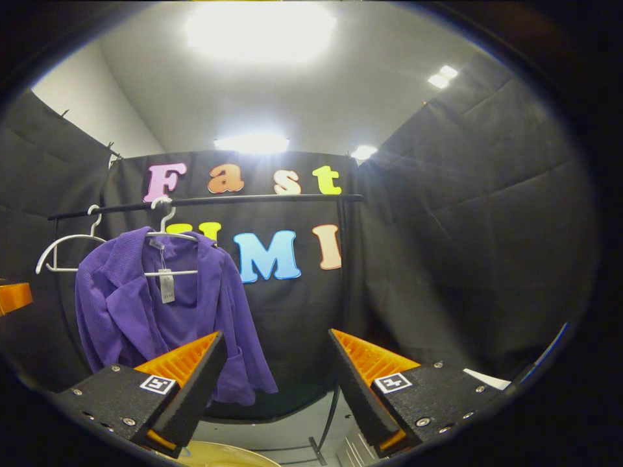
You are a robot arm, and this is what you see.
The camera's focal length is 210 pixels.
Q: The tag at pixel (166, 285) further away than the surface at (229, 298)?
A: No.
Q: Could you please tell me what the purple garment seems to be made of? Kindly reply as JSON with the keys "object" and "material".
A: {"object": "purple garment", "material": "fabric"}
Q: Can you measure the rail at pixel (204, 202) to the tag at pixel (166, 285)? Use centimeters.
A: 24.6 cm.
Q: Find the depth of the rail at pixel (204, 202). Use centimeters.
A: 40.4 cm.
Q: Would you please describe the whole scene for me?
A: A two-jawed gripper with black and orange fingers reaches into a space lined with dark cloth, under bright ceiling lights. A purple jacket hangs from a dark bar on the left, next to a bare hanger. Large colourful letters are fixed to the cloth behind, with the top row reading "Fast".
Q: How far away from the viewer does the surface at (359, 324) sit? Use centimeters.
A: 121.9 cm.
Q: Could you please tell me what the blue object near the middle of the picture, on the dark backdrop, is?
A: It is a large blue letter "M".
